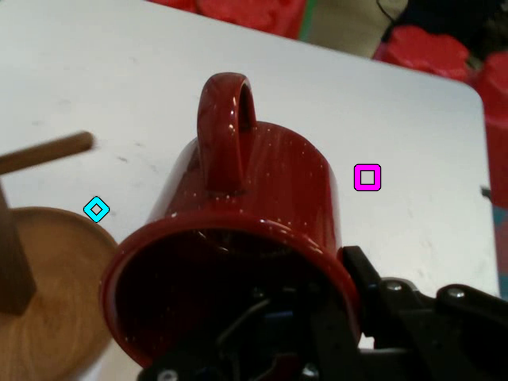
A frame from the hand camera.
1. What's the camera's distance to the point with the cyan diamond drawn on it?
398 mm
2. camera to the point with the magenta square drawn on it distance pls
469 mm
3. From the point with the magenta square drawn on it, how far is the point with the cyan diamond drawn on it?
252 mm
